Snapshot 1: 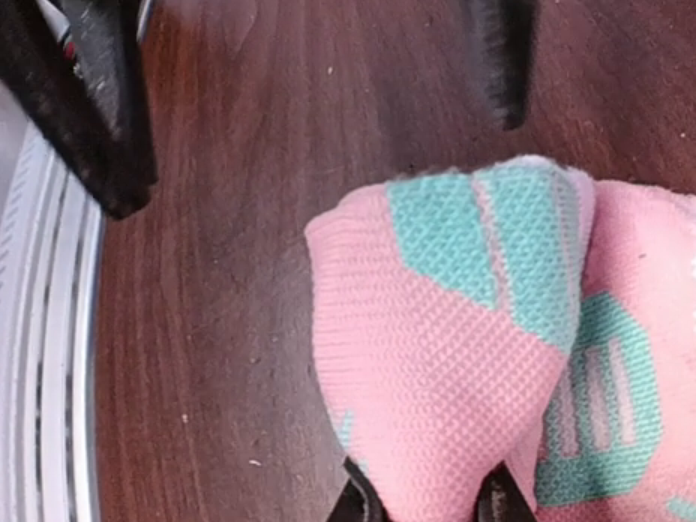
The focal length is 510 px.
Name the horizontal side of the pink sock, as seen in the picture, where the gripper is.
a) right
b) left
b) left
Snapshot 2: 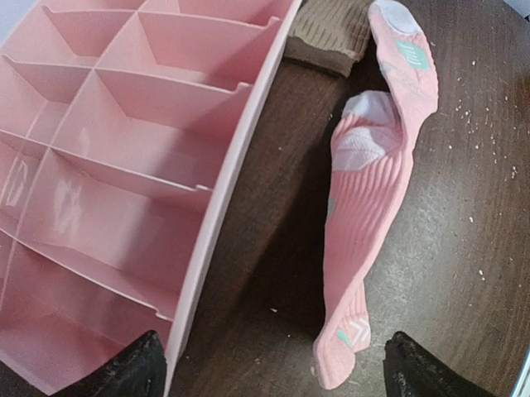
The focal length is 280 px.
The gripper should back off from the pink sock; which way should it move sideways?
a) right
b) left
b) left
